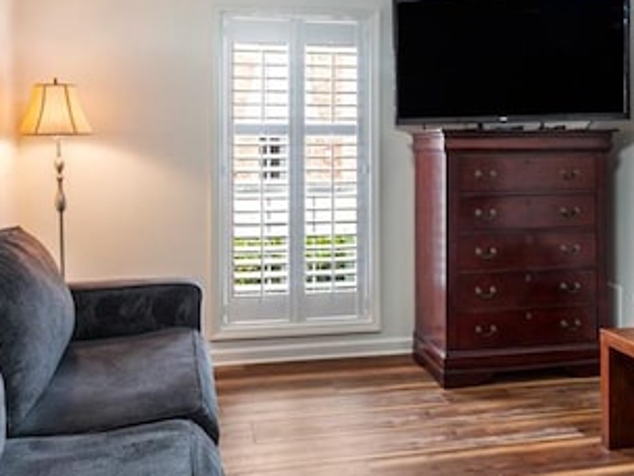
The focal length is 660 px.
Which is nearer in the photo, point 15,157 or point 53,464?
point 53,464

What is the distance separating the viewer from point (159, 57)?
11.8 feet

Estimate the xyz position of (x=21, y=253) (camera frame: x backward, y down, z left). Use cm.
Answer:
(-231, 4, 100)

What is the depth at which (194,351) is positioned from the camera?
2.42 m

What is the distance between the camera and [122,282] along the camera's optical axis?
9.19 ft

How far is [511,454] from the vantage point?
2.69 metres

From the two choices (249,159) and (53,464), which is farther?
(249,159)

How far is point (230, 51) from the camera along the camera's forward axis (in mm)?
3671

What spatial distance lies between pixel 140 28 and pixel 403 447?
8.27 feet

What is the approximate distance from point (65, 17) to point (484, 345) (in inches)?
111

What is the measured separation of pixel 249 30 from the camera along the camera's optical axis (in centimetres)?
367

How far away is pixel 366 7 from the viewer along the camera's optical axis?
3.74 metres

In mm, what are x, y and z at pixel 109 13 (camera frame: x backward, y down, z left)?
(-3531, -1226, 1127)

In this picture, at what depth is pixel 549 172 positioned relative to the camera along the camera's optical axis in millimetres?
3452

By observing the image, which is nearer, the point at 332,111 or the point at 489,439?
the point at 489,439

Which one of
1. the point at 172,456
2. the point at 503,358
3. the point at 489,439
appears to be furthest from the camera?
the point at 503,358

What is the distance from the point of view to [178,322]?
109 inches

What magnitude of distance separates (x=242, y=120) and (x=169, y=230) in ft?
2.42

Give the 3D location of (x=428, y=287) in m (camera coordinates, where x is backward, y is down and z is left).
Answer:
(-3.69, 0.26, -0.62)

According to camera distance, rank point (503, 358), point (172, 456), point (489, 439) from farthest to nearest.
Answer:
point (503, 358)
point (489, 439)
point (172, 456)

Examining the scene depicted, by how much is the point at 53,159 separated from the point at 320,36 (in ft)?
5.32

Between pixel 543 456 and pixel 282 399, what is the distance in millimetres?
1246

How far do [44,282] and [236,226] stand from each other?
5.12 ft
